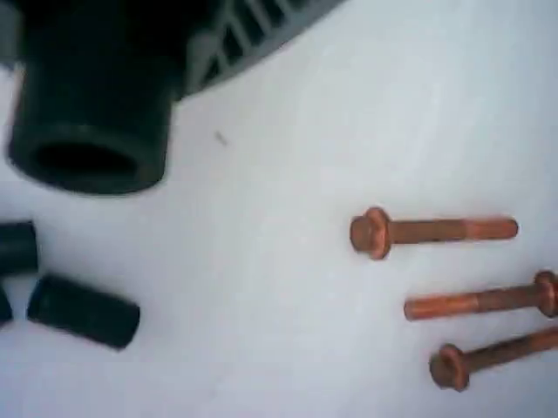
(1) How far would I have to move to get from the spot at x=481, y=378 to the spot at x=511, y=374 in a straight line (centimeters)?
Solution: 1.7
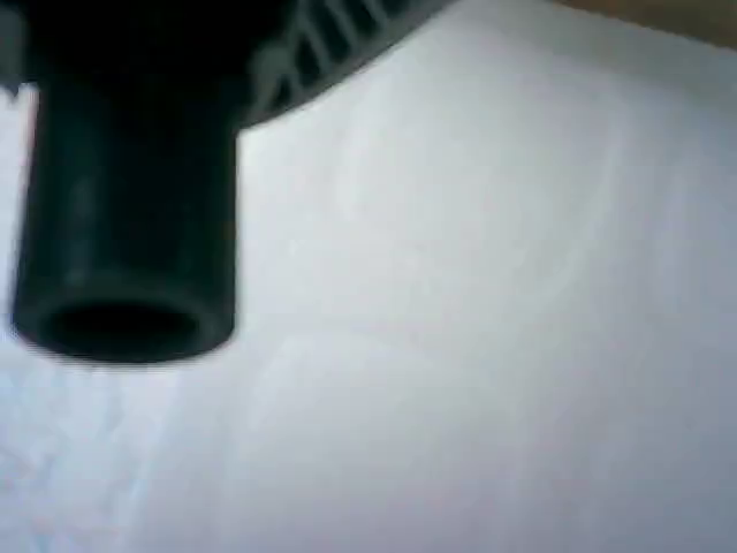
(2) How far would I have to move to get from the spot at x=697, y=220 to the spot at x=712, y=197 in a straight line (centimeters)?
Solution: 1.3
